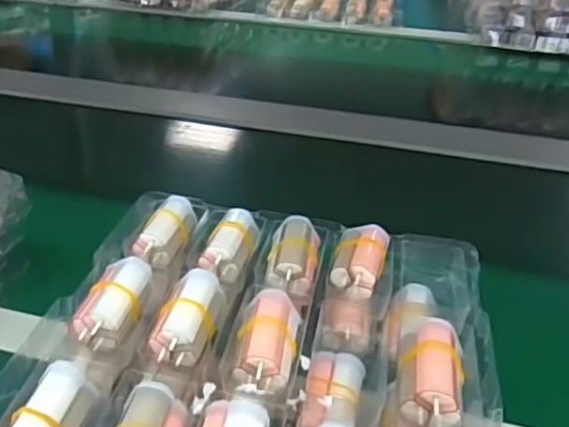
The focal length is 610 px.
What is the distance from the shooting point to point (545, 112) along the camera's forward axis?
3.687 feet

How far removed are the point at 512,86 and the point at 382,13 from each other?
0.260m

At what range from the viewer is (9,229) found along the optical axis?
0.488 meters

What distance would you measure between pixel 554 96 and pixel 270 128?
4.308 ft

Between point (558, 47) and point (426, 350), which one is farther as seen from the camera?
point (558, 47)

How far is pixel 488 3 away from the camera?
1.045 metres

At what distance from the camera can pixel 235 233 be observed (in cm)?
46.4

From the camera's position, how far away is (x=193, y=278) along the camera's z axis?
0.406 metres

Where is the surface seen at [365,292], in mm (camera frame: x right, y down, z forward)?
(57, 57, 444)

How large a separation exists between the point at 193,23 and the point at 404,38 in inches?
15.77

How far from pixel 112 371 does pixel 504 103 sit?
95.0cm

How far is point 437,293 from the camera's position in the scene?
492 mm

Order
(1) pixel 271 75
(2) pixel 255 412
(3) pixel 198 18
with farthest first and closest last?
(1) pixel 271 75 → (3) pixel 198 18 → (2) pixel 255 412

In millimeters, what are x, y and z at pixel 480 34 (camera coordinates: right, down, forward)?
(334, -309, 1081)

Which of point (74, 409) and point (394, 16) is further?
point (394, 16)

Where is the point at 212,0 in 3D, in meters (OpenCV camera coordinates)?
(-0.141, -0.414, 1.160)

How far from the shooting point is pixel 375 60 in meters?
1.185

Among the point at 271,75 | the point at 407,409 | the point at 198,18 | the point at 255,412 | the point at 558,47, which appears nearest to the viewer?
the point at 255,412

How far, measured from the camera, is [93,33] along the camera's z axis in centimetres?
122.5

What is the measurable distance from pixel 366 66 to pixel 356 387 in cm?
91.7

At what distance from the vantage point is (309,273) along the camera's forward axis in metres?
0.450

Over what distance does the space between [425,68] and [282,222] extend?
2.559 ft
